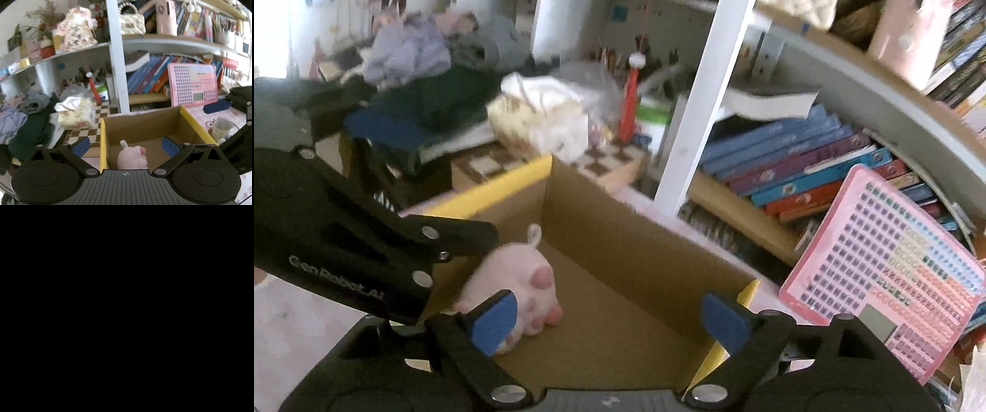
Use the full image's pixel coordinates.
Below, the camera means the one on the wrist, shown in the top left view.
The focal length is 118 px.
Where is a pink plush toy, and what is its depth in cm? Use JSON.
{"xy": [132, 158], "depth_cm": 24.8}
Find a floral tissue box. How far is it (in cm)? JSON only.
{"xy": [76, 114], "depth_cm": 35.5}
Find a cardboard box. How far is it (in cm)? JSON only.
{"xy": [142, 124], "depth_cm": 33.9}
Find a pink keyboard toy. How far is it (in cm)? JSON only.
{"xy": [193, 86], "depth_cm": 51.2}
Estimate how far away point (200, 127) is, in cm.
24.4
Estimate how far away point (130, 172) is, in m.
0.06
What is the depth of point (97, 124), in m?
0.40
